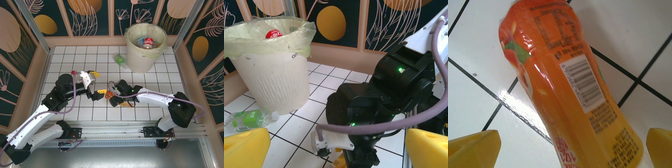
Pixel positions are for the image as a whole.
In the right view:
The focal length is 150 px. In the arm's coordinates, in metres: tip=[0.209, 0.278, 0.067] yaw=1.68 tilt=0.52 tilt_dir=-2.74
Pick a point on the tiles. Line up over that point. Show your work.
Tiles: pixel (661, 34)
Where the gripper would land: (573, 137)
Gap right in the picture: about 0.075 m
Gap up in the picture: about 0.077 m
Picture right, in the arm's axes = (cos(yaw), sin(yaw)) = (cos(1.68), sin(1.68)) = (-0.109, 0.994)
Picture up, in the arm's axes = (-sin(yaw), cos(yaw)) = (-0.994, -0.109)
Move = gap right * picture right + gap up * picture up = 0.075 * (-0.109, 0.994) + 0.077 * (-0.994, -0.109) = (-0.085, 0.066) m
Goal = tip + move = (0.209, 0.278) + (-0.085, 0.066) = (0.124, 0.344) m
Distance to move = sqrt((-0.085)^2 + 0.066^2) = 0.108 m
Already lined up (within 0.02 m)? 0.108 >= 0.02, so no
